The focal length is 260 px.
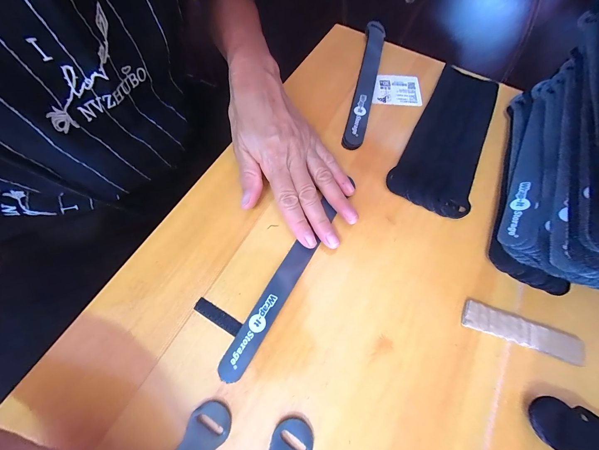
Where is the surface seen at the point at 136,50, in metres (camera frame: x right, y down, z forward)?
(-0.133, -0.143, 0.214)

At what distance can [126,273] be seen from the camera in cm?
21.7

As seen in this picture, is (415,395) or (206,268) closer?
(415,395)

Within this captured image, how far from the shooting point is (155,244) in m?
0.228

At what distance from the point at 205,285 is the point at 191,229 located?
5.3cm

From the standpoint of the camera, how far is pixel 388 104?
0.308 meters

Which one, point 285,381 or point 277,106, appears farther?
point 277,106

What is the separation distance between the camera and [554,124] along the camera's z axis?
0.230 m

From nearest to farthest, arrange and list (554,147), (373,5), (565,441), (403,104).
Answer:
(565,441) < (554,147) < (403,104) < (373,5)

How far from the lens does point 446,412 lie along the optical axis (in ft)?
0.602

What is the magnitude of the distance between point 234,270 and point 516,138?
12.22 inches

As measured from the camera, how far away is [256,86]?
0.766ft

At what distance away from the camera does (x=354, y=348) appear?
19.7 cm

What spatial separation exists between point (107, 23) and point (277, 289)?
9.12 inches

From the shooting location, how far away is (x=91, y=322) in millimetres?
202

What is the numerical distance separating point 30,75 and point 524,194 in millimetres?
379

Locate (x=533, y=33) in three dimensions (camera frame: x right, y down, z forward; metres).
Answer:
(0.332, -0.272, 0.371)

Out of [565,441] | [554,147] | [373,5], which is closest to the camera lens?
[565,441]

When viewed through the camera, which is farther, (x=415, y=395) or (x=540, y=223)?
(x=540, y=223)

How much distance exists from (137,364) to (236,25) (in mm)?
317

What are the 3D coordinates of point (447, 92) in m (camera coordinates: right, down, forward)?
(0.168, -0.150, 0.297)

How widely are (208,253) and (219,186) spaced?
0.228ft

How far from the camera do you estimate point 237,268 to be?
0.223 m
